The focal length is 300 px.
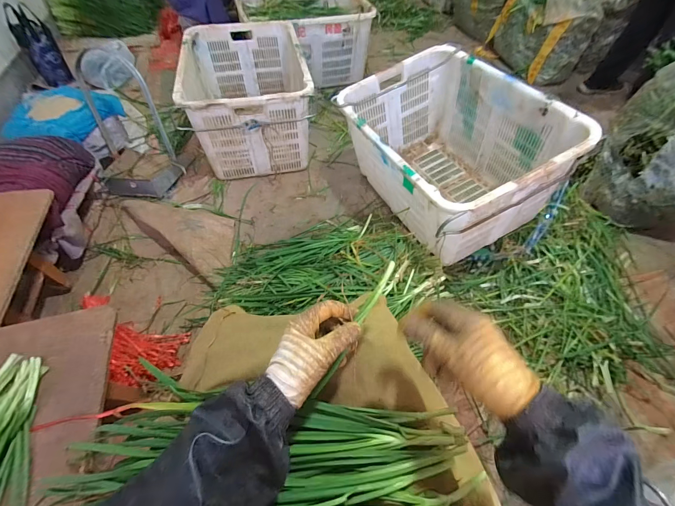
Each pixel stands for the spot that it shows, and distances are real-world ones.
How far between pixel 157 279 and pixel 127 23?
7.101ft

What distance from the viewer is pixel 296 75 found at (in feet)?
4.86

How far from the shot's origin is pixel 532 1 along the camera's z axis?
163.6 cm

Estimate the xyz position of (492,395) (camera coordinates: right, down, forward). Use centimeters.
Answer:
(13.1, 12.1, 25.8)

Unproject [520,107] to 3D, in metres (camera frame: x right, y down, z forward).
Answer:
(0.555, -0.441, 0.917)

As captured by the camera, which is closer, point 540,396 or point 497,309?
point 540,396

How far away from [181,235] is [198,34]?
0.95 metres

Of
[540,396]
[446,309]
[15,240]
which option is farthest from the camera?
[15,240]

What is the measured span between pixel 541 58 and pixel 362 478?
220.3 cm

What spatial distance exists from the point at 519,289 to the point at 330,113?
121.0 centimetres

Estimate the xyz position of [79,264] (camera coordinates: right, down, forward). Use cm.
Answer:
(-86.0, 3.9, 100.9)

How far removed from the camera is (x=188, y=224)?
108.0 centimetres

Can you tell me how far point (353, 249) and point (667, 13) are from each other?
1.85 m

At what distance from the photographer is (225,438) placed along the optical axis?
269mm

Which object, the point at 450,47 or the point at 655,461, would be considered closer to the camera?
the point at 655,461

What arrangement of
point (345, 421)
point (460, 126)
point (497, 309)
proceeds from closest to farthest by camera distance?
1. point (345, 421)
2. point (497, 309)
3. point (460, 126)

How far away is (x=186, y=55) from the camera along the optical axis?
1179mm

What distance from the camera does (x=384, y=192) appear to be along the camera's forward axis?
116.0cm

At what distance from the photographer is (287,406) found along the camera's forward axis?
292 millimetres

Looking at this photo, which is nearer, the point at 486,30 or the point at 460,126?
the point at 460,126

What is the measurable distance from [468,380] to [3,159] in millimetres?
1348

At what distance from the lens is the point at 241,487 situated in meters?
0.27

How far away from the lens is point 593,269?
975 millimetres
